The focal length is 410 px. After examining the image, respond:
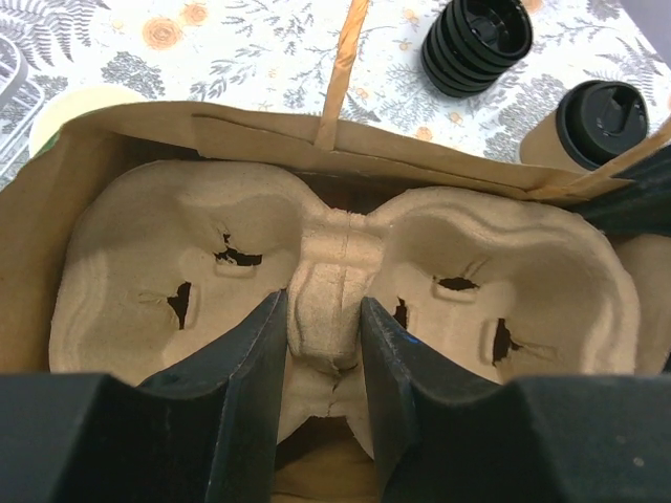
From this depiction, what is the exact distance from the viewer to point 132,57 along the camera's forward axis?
40.6cm

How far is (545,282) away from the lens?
16.3cm

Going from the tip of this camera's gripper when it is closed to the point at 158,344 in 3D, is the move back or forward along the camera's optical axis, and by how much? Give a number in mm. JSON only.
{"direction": "forward", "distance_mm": 26}

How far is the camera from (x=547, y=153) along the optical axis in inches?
15.89

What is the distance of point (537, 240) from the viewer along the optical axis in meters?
0.149

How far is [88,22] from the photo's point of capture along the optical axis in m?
0.403

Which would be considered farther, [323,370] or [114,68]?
[114,68]

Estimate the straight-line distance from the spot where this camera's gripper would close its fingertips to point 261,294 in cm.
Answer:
4.0

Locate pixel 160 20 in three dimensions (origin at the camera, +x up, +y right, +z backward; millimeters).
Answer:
(240, -170, -416)

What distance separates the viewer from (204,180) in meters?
0.154

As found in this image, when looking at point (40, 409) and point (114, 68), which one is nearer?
point (40, 409)

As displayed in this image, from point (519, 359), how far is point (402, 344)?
10.2 cm

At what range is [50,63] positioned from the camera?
0.392 m

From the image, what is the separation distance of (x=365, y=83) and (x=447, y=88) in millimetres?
87

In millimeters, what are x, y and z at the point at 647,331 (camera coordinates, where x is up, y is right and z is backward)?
(-27, 113, -143)

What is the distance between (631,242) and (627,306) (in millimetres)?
26

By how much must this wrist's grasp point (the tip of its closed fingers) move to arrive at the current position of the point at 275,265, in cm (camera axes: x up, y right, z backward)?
(1.4, -2.1, -2.8)

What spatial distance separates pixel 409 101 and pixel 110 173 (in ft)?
1.202

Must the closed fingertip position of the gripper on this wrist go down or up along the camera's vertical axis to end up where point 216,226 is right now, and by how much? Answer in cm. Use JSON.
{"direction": "up", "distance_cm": 2.9}

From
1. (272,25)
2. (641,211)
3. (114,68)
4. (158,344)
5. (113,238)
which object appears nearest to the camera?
(641,211)

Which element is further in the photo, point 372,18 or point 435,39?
point 372,18

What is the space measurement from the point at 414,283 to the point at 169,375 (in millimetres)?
125

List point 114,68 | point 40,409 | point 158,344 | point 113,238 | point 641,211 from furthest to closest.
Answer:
point 114,68 > point 158,344 > point 113,238 > point 641,211 > point 40,409

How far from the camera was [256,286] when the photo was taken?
0.180 meters

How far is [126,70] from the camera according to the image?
40.3cm

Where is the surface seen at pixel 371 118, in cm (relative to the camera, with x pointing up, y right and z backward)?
(14.6, 4.7, -43.8)

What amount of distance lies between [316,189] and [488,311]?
3.70 inches
